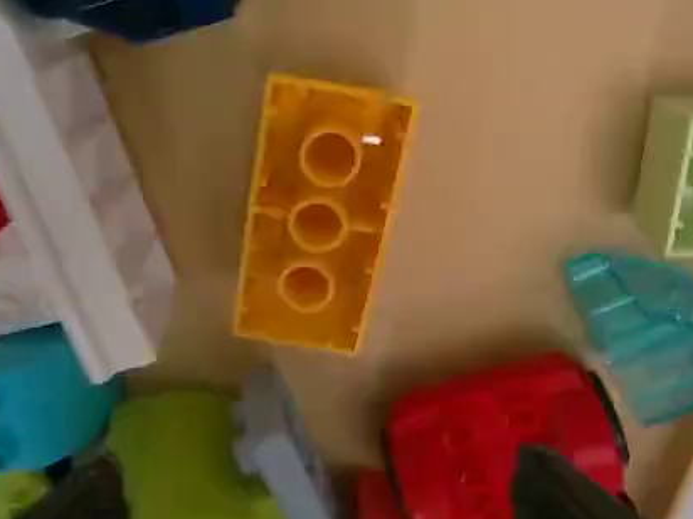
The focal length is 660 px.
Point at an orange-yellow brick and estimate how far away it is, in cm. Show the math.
Position in the image: (320, 215)
Edges: (248, 203), (389, 226)
Size in the image = sqrt((389 - 248)^2 + (226 - 203)^2) = 143 px
Actual size: about 3.2 cm
Depth = focal length * actual size / size in the image = 660 * 3.2 / 143 = 14.8 cm
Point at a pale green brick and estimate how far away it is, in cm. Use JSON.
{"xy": [683, 172], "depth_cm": 14.0}
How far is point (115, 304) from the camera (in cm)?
14.1
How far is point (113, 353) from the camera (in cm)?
14.4
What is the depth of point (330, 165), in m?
0.145
